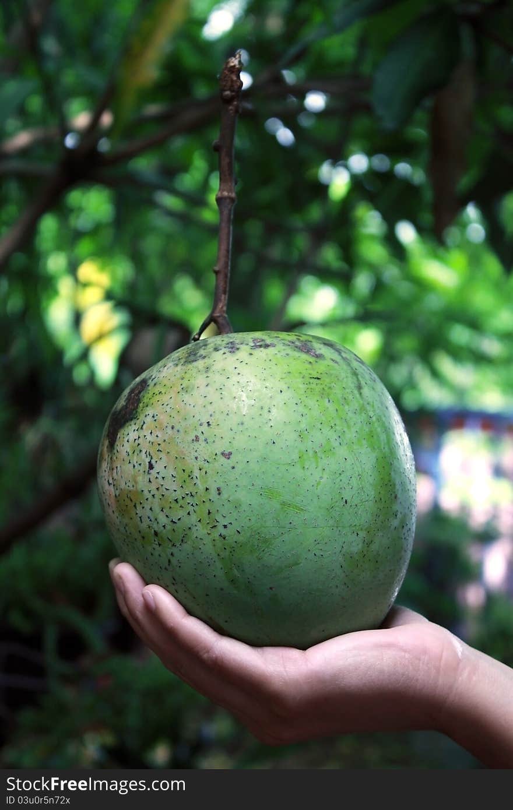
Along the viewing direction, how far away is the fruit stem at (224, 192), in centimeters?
54.6 centimeters.
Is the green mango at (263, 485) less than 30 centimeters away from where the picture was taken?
nope
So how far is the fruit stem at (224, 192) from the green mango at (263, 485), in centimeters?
Best guess: 13.6 centimeters.
